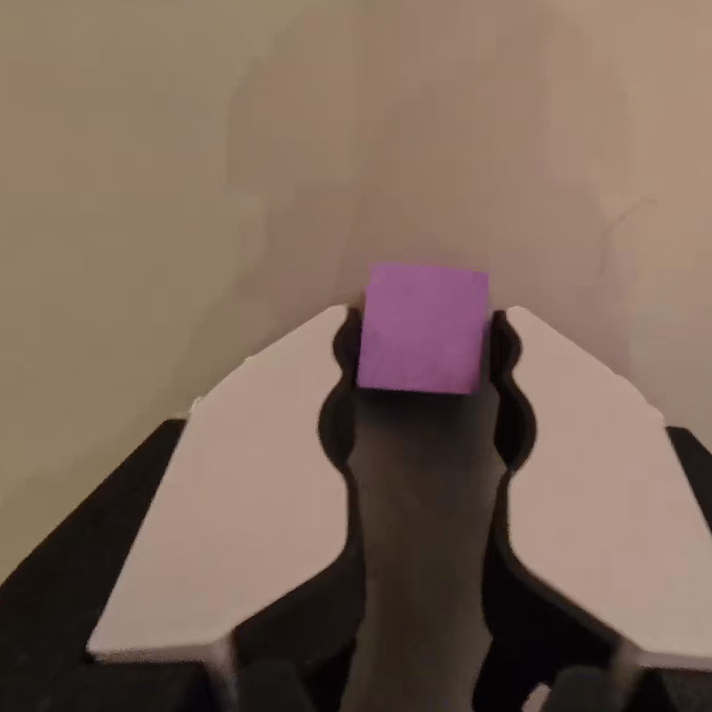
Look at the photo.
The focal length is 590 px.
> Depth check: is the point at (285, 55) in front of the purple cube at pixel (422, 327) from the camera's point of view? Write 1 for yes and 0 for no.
0
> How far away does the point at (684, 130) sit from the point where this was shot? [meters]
It's 0.142 m away.
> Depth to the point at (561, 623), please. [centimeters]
It's about 6.4 cm away.
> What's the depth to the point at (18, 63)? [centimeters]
Somewhere near 15.9 cm.
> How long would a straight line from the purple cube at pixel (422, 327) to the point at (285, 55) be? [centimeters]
About 8.1 cm apart.
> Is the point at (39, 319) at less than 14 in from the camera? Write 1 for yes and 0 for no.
1
